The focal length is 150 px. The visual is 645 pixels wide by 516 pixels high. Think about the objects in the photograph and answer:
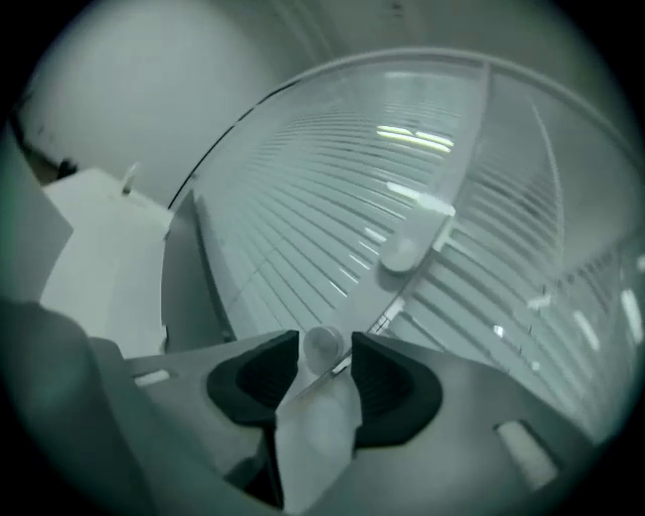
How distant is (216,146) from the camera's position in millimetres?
1227

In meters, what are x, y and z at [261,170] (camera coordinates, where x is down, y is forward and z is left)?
(-0.237, 0.375, 0.171)

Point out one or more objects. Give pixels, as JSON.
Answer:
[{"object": "small round knob", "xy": [320, 346]}]

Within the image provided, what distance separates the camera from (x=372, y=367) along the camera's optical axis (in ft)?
0.251

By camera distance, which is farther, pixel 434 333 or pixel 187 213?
pixel 187 213

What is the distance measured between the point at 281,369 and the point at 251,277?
177 millimetres

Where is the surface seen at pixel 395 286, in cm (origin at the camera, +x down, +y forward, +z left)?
(2.8, 12.9, -6.6)

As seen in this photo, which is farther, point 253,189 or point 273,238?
point 253,189

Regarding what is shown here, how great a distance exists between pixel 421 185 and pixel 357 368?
0.722 feet

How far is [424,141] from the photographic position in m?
0.196

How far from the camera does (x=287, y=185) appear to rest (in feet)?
0.947

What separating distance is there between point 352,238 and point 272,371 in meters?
0.159

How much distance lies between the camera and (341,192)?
0.734 feet

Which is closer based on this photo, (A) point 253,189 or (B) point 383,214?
(B) point 383,214

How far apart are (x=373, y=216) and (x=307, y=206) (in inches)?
4.31

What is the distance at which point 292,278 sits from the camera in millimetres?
200

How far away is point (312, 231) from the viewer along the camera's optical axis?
217 millimetres

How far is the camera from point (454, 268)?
12.6 centimetres
